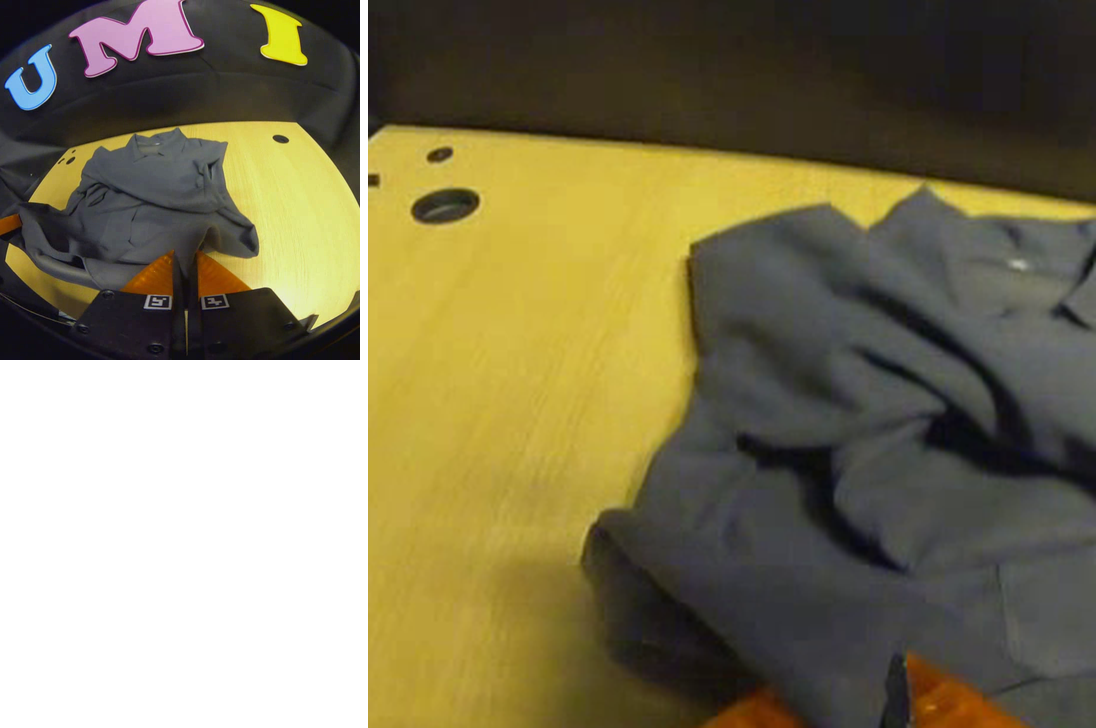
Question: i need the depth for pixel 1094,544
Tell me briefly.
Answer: About 319 mm.

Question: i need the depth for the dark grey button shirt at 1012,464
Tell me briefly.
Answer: About 356 mm.

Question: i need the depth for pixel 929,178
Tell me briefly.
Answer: About 601 mm.

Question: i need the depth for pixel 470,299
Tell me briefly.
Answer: About 472 mm.

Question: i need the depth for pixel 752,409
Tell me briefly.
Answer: About 358 mm.

